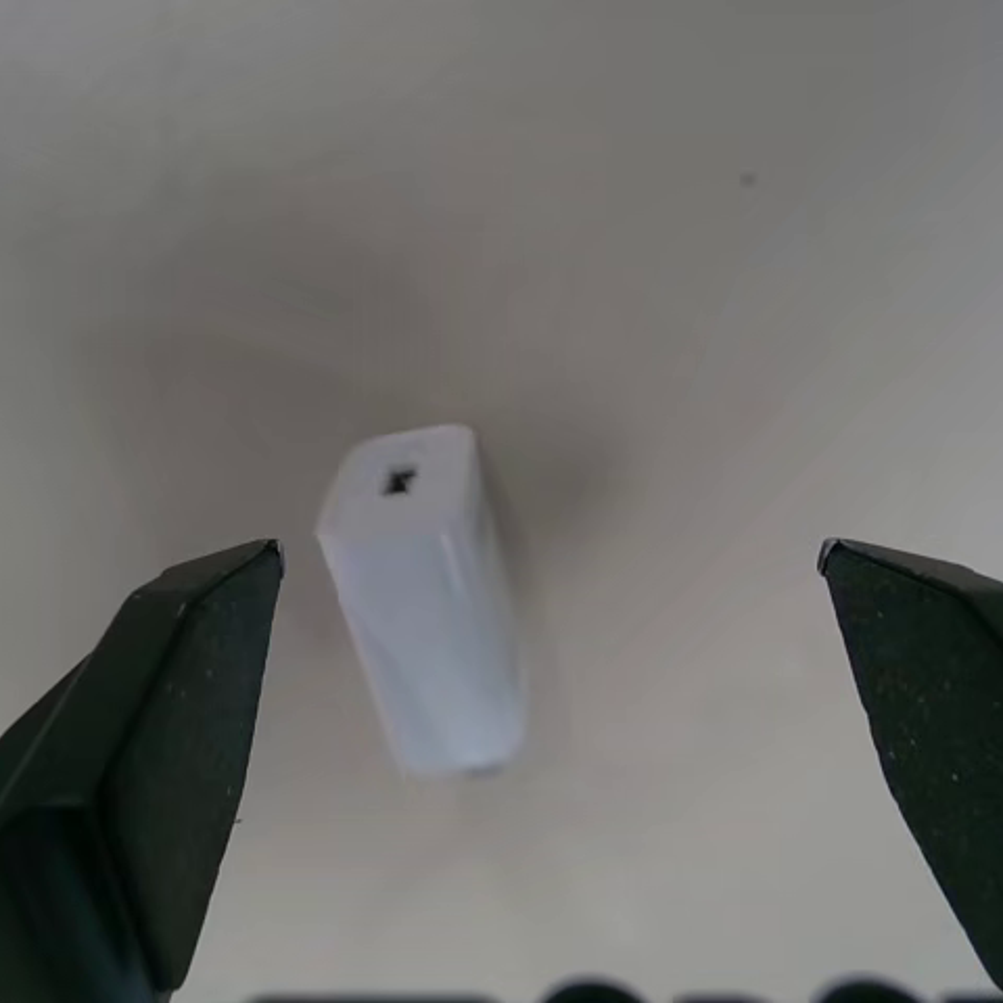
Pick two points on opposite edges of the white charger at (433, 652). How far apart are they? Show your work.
True size ≈ 5.3 cm
Edges: (385, 435), (460, 771)
Apparent size = sqrt((460 - 385)^2 + (771 - 435)^2) = 344 px
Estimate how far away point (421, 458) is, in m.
0.12
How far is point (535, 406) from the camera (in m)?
0.13
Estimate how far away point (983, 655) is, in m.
0.07
